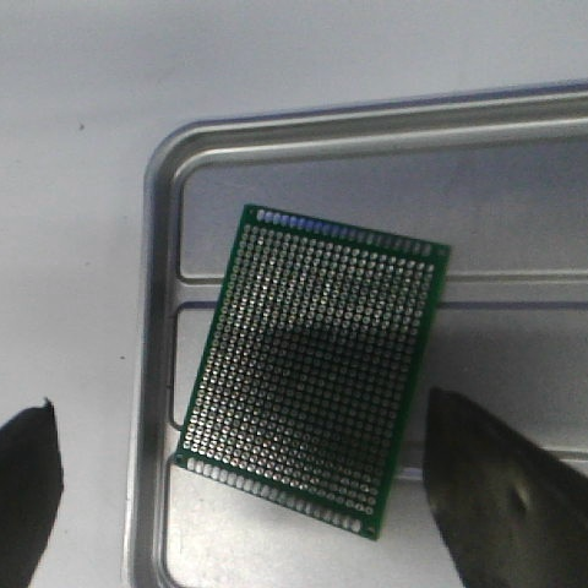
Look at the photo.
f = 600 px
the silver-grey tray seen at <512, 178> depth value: 16 cm
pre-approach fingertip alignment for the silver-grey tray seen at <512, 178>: Right by 7 cm; up by 4 cm
